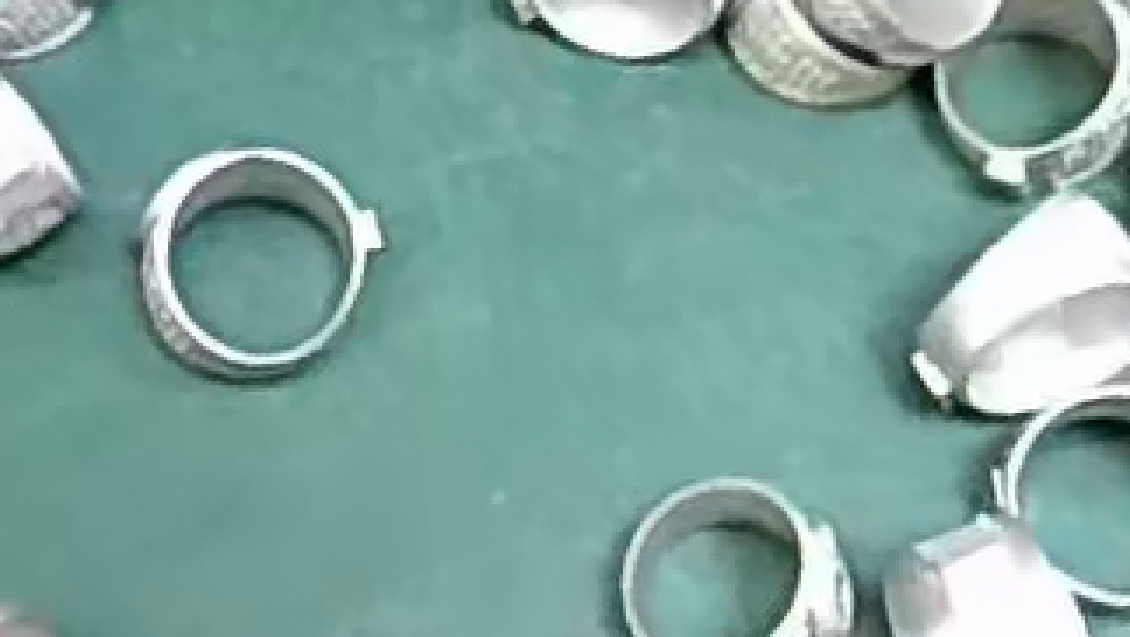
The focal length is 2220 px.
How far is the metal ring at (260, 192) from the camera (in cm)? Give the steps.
Endpoints: (136, 243), (384, 243)
True size ≈ 2.9 cm
Apparent size = 384 − 136 = 248 px
Distance from the camera = focal length × true size ÷ apparent size = 2220 × 2.9 ÷ 248 = 26.0 cm
